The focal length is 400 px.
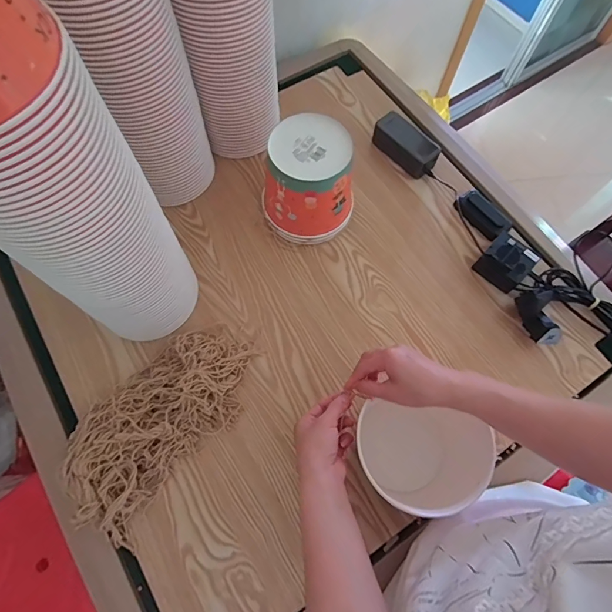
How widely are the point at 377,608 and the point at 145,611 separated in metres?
0.339

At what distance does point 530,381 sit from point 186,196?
664 millimetres

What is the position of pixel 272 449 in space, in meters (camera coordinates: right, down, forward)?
(-0.050, 0.212, 0.592)

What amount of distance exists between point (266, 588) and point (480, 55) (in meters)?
2.249

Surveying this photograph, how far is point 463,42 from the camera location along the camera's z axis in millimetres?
1469

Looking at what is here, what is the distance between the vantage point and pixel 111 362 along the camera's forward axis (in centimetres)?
63.6

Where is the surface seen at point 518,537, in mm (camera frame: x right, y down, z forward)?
(174, 190, 328)

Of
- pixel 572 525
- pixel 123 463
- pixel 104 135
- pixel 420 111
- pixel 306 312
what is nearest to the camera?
pixel 572 525

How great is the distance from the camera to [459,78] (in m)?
1.921

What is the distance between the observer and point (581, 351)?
2.183 ft

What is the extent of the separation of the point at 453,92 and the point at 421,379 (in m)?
1.962

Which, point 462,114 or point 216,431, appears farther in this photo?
point 462,114

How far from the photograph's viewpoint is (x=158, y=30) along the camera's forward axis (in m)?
0.513

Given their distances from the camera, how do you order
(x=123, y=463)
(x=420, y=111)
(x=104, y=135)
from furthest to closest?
(x=420, y=111)
(x=123, y=463)
(x=104, y=135)

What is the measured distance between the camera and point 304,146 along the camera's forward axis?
2.031 feet

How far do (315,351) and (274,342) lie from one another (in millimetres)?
68

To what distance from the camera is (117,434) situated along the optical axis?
1.762 ft

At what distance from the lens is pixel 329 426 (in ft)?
1.516

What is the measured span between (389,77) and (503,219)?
41.8 centimetres

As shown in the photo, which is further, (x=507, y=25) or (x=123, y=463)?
(x=507, y=25)

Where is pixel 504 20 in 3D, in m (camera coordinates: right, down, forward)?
(0.999, -1.435, 2.015)

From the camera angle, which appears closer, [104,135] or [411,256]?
[104,135]

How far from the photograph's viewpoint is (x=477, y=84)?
1929mm
